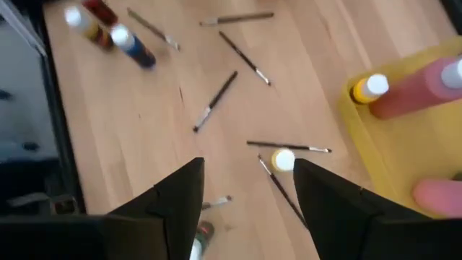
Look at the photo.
> The yellow tray at pixel (408, 144) would vanish from the frame earliest under a pan in which direction, right or left?
left
> If the yellow tray at pixel (408, 144) were pushed sideways toward the image's middle, would it go left or right?
left
> If the yellow white-capped paint bottle at pixel (371, 87) stays put and the white cap at pixel (451, 74) is nudged sideways toward it, is the white cap at pixel (451, 74) nudged right or left?
left
> Which way, left or right, should the robot turn its wrist to bring the pink bottle at pixel (430, 87) to the middle of the picture?
right
